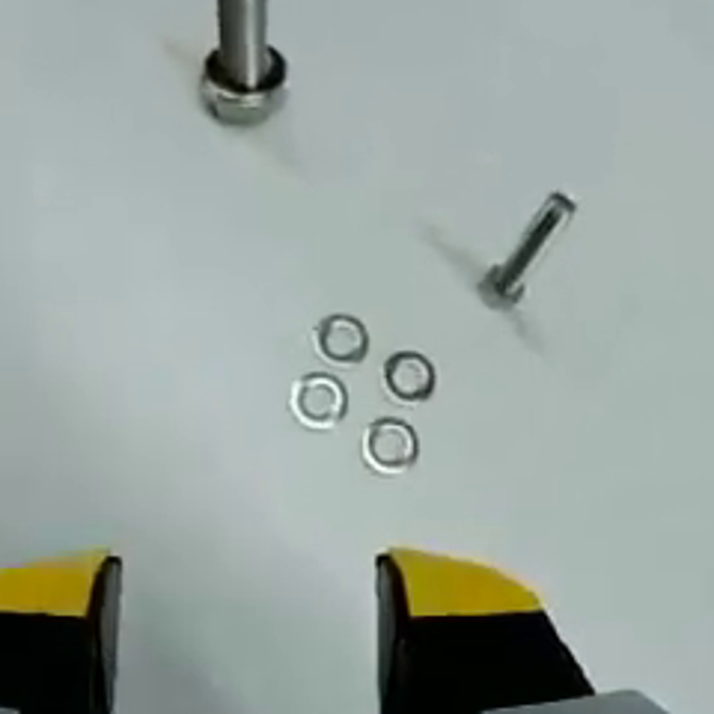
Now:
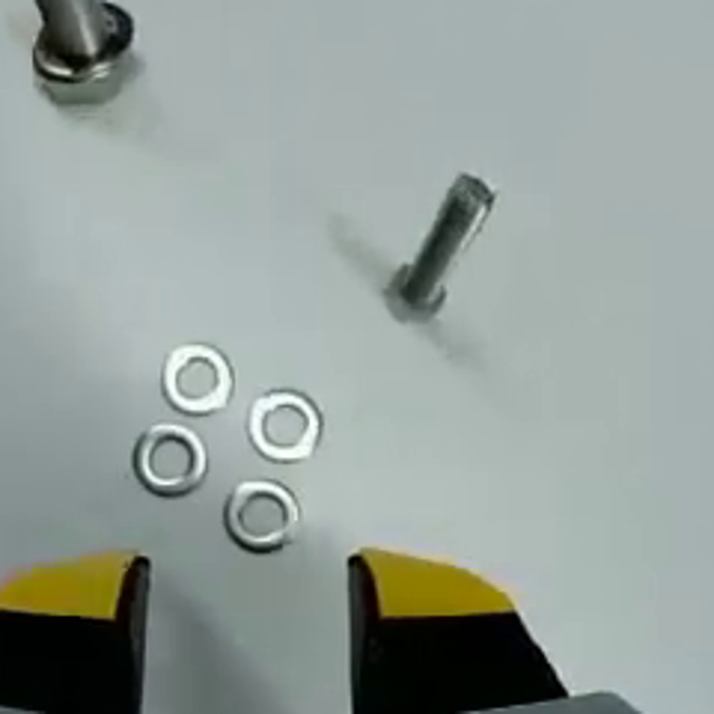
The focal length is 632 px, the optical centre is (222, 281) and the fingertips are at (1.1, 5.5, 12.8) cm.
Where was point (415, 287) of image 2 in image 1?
[505, 282]
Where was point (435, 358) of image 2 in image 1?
[517, 344]
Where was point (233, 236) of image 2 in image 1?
[363, 236]
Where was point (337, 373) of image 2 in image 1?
[444, 344]
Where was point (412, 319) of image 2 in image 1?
[499, 307]
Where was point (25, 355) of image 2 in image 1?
[194, 319]
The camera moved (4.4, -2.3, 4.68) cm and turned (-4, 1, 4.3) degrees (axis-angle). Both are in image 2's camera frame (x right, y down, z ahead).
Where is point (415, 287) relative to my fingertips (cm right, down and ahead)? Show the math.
Same point in image 1: (505, 282)
Lens distortion: too large to triangulate
Depth by eye ~ 16.4 cm
Right of the camera ~ 5.2 cm
Down from the camera ~ 0.1 cm
Offset = (right, down, depth) - fingertips = (5.2, 0.1, 16.4) - (1.1, 5.5, 12.8) = (4.1, -5.4, 3.6) cm
If I closed now, would that point be between the fingertips? no
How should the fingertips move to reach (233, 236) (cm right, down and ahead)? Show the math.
Same point in image 1: (363, 236)
Lens distortion: small
With the camera's turn undone = (363, 236) rotated by (4, -1, -4.3) degrees = (347, 182)
Parallax in x = 347 - 233 = 114 px
Pixels from centre = 347 - 222 = 125 px
Depth = (focal length * move right - pixels from centre * move ahead) / parallax = (632 * 4.4 - 125 * 4.68) / 114 = (2780.8 - 585) / 114 = 2195.8 / 114 = 19.3 cm
Right of the camera = (x - centre x) * depth / focal length = (233 - 222) * 19.3 / 632 = 0.3 cm
Down from the camera = (y - centre y) * depth / focal length = (236 - 281) * 19.3 / 632 = -1.4 cm
Offset = (right, down, depth) - fingertips = (0.3, -1.4, 19.3) - (1.1, 5.5, 12.8) = (-0.8, -6.9, 6.5) cm
If I closed now, would that point be between the fingertips? no
